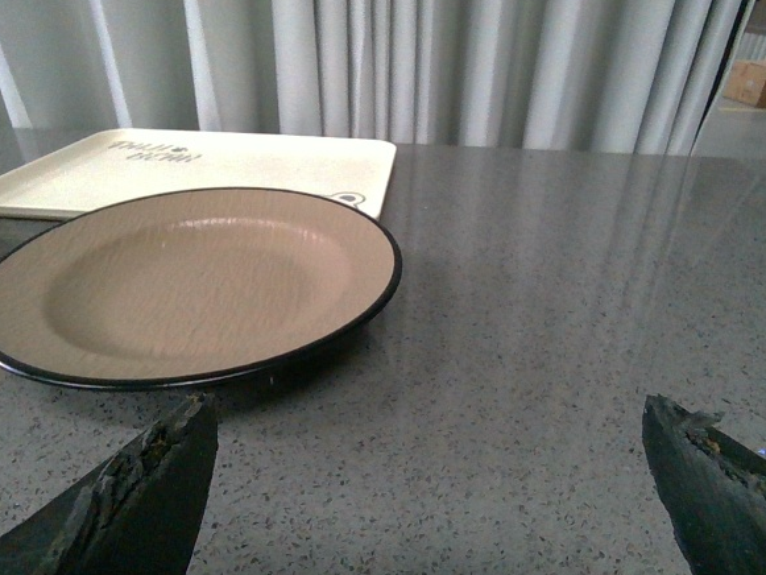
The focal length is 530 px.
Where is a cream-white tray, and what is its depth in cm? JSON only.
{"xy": [116, 166], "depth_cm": 59.8}
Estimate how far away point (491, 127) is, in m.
0.696
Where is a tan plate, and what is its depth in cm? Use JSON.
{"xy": [201, 285], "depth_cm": 32.9}
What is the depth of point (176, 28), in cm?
68.3
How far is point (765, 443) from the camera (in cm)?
24.8
